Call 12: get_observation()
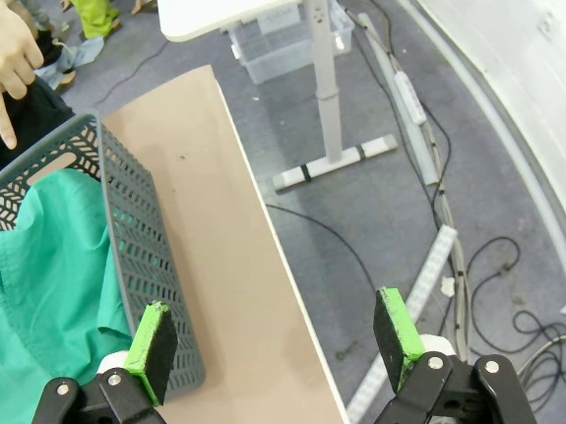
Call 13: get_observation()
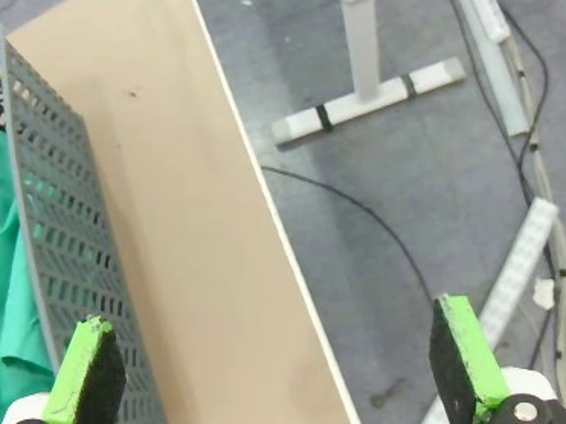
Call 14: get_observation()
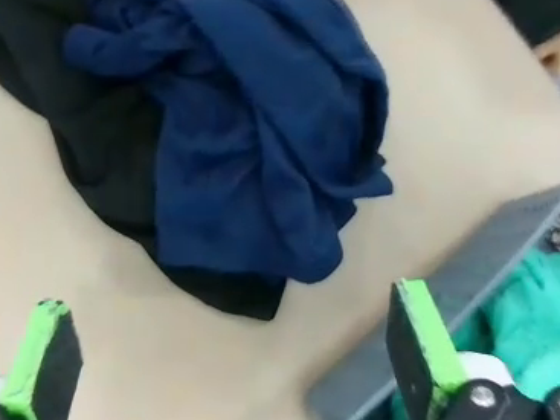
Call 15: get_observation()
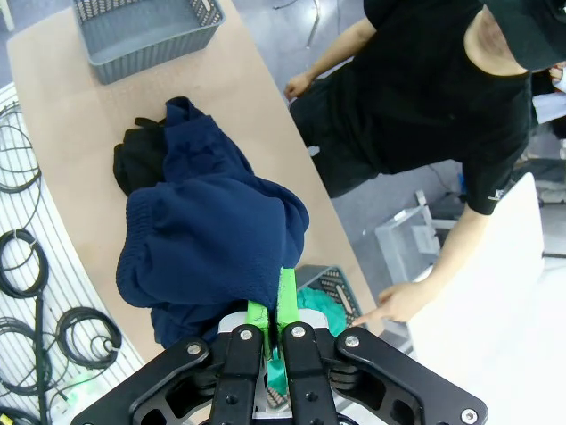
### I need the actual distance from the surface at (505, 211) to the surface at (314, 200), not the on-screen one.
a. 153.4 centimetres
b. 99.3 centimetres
b

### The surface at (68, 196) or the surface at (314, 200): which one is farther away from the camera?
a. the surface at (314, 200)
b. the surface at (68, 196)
a

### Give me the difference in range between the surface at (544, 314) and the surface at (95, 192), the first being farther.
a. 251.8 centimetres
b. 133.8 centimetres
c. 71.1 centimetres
c

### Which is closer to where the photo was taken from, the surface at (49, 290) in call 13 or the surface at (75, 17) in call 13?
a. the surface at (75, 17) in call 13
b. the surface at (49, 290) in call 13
b

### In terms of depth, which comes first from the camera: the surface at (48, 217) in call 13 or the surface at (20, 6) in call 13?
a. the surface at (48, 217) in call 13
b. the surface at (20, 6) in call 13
a

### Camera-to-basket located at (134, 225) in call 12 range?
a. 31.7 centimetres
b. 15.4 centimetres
a

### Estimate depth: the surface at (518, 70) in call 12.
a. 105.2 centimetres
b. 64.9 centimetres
a

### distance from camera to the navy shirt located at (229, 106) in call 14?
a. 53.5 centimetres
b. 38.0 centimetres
b

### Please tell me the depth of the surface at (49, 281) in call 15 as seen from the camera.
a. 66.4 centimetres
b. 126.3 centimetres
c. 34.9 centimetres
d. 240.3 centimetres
a

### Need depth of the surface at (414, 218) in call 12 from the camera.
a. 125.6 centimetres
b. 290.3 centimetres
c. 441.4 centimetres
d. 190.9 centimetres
a

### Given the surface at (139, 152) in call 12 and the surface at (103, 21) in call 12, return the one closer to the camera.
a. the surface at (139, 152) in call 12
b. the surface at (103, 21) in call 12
a

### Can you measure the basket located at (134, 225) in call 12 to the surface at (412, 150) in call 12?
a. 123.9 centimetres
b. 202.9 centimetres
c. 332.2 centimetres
a

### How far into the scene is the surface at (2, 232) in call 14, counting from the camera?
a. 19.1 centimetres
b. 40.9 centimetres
b

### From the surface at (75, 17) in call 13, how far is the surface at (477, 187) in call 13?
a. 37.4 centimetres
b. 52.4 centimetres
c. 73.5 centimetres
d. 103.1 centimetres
d

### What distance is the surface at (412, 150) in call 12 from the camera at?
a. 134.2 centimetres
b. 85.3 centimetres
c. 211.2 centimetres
a

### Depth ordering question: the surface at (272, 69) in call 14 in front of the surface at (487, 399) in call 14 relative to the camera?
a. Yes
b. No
b

